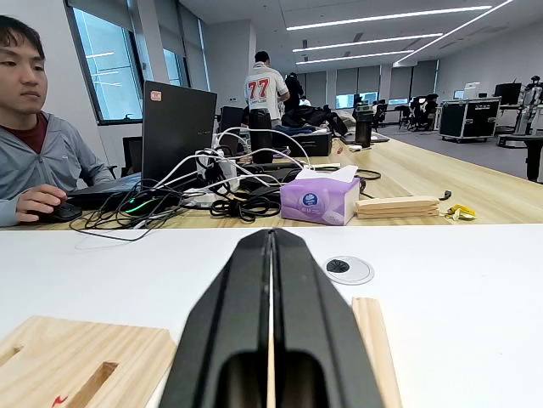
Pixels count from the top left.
In terms of distance to the camera, between the spot at (75, 217) and the spot at (36, 268) the larger belongs to the spot at (75, 217).
In camera coordinates, the spot at (342, 269) has a depth of 30.2 cm.
Behind the spot at (440, 354), at a greater camera distance, sits the spot at (362, 127), by 108.4 cm.
Between the spot at (59, 337) and the spot at (109, 246), the nearer to the camera turns out to be the spot at (59, 337).
